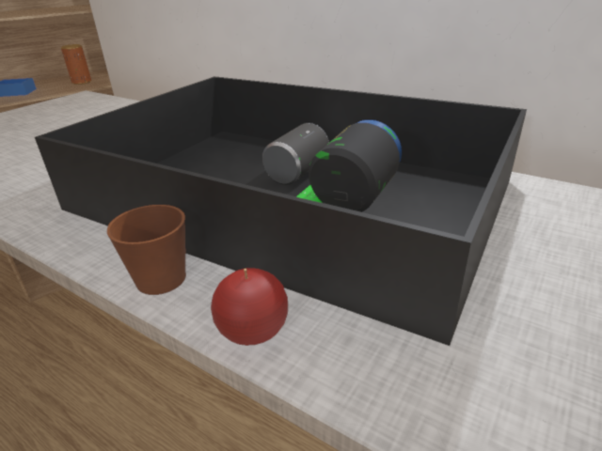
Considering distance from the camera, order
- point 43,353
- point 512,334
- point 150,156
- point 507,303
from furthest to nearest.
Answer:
point 43,353
point 150,156
point 507,303
point 512,334

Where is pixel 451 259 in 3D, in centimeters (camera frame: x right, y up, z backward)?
(12.8, -2.9, -36.8)

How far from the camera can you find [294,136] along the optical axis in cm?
70.3

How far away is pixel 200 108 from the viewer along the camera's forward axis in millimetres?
884

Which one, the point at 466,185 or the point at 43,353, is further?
the point at 43,353

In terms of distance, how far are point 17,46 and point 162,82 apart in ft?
2.13

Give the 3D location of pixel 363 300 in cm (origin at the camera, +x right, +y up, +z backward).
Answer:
(6.4, -7.7, -44.2)

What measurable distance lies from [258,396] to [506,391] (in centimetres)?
21.7

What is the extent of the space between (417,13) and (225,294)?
672 mm

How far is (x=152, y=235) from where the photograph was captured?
522 millimetres

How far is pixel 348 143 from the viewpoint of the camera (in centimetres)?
49.0

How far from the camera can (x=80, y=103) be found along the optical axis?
121.1 centimetres

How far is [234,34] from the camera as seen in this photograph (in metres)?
1.05

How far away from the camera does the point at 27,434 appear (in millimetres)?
1129

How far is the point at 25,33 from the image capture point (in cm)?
149.8

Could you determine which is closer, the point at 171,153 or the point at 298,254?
the point at 298,254

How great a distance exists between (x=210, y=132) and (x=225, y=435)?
764 mm

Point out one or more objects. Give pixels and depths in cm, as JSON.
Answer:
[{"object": "jar", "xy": [356, 165], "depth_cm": 47.6}, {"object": "can", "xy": [293, 153], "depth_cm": 67.5}, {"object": "cup", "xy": [154, 256], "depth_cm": 45.8}]
